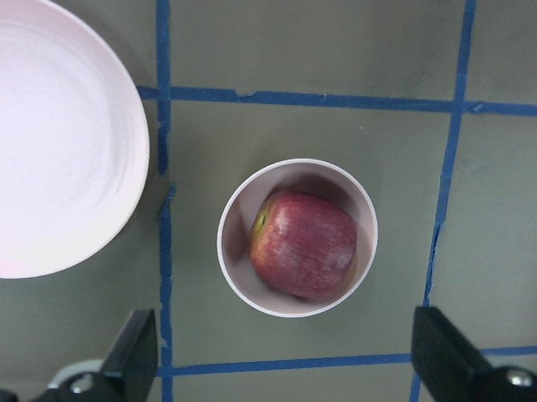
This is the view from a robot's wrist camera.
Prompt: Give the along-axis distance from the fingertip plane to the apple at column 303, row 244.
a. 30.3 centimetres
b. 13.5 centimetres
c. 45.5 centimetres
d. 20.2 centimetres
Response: b.

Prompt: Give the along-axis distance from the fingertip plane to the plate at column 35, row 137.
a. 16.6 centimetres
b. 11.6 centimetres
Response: a.

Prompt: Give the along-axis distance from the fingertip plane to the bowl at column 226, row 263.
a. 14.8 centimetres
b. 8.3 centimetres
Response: a.

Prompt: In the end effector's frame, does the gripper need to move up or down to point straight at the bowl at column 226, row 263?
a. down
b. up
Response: a.

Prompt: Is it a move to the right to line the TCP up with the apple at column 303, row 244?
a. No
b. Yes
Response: b.

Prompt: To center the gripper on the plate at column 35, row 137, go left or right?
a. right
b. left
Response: b.

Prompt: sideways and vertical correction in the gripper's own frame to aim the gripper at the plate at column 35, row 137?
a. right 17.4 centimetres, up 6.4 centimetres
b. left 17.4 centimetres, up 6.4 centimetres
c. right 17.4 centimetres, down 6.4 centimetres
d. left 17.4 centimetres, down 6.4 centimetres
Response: b.

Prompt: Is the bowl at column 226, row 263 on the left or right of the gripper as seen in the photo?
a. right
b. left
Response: b.

